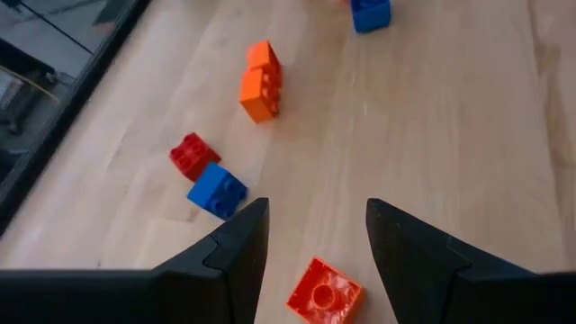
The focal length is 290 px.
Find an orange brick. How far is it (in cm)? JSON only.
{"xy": [262, 82], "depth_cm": 24.3}
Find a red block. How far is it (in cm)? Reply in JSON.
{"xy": [191, 156], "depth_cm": 24.7}
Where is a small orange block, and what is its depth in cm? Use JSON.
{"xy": [324, 292], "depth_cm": 15.7}
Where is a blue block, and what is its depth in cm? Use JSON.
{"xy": [217, 191], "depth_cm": 20.6}
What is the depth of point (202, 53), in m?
0.350
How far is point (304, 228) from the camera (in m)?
0.200
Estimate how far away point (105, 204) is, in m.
0.283
